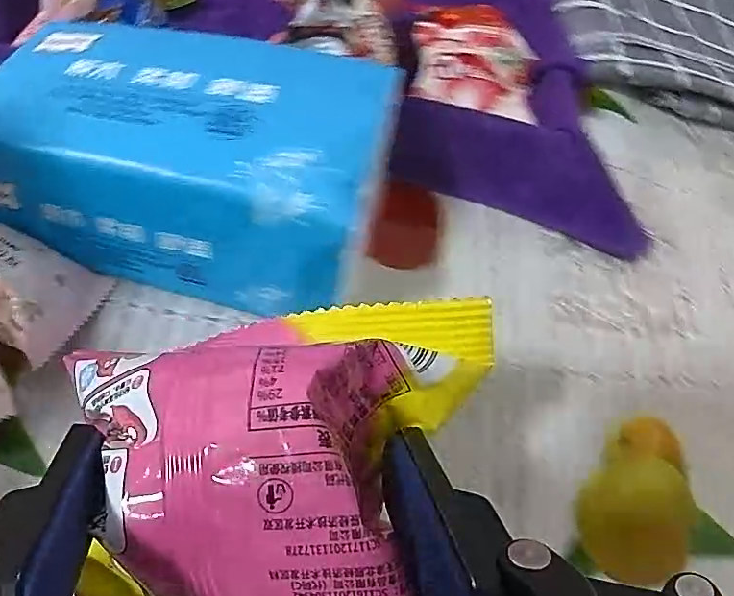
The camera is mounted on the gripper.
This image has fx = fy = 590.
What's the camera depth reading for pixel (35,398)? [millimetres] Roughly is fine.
173 millimeters
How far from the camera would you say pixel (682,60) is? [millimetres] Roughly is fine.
316 millimeters
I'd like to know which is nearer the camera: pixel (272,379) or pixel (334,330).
pixel (272,379)
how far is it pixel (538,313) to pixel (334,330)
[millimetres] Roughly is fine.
125 millimeters
